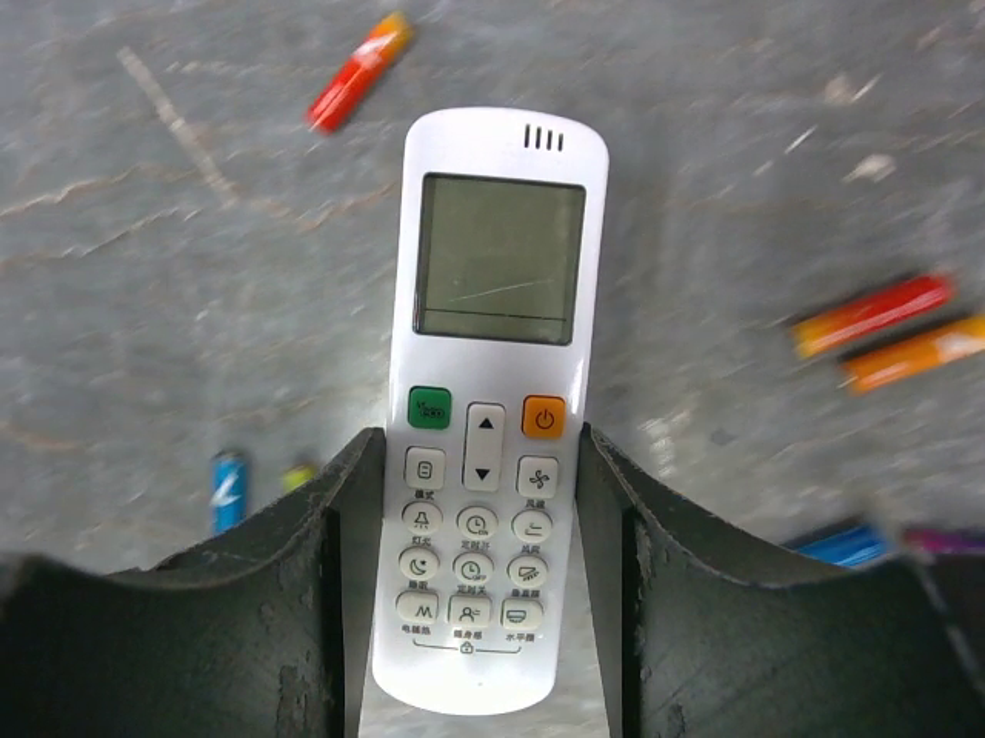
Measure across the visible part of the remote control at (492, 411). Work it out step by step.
Actual size: about 4.4 cm
Opposite edges: (389, 405), (583, 418)
Size in pixels = sqrt((583 - 389)^2 + (418 - 405)^2) = 194 px
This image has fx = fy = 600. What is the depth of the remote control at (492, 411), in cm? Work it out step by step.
Distance = focal length * actual size / size in pixels = 600 * 4.4 / 194 = 13.6 cm
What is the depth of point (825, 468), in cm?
18.9
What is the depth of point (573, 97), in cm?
19.1
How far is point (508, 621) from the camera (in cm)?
14.3
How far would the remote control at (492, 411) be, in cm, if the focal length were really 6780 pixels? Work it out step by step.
Distance = focal length * actual size / size in pixels = 6780 * 4.4 / 194 = 153.8 cm
